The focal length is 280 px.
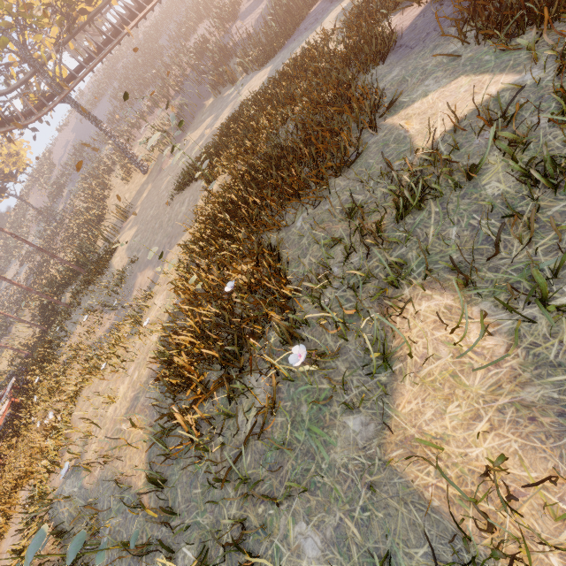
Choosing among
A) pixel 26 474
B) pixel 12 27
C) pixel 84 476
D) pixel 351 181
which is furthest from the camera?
pixel 12 27

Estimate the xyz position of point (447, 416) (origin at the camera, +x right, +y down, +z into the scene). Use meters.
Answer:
(1.15, 0.94, 1.98)

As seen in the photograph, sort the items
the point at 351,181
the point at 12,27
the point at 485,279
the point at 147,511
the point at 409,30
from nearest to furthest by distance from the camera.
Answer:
the point at 485,279, the point at 147,511, the point at 351,181, the point at 409,30, the point at 12,27

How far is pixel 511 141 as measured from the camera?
2.58 metres

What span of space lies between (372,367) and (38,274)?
134ft

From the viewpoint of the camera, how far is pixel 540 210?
7.52 ft

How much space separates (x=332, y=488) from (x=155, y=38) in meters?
60.4

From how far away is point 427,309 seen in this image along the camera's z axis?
2469 millimetres

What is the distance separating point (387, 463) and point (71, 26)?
25822 mm

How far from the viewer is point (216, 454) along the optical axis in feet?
10.4

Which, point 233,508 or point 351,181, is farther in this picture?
point 351,181

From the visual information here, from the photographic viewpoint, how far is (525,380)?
5.95 feet

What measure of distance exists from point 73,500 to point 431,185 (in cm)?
726

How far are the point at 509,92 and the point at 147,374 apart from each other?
6.71 m

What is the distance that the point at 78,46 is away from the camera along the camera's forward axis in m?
46.7

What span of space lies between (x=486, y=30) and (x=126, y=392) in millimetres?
8094

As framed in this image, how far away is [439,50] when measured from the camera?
4695mm

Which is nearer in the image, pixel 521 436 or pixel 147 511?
pixel 521 436

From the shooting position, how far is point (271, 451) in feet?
9.00

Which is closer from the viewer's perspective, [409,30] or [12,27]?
[409,30]

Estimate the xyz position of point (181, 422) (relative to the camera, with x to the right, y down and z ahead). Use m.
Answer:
(-1.20, 1.65, 3.34)

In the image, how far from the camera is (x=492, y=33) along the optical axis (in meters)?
3.73

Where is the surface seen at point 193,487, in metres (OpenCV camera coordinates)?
(-0.99, 2.27, 3.13)
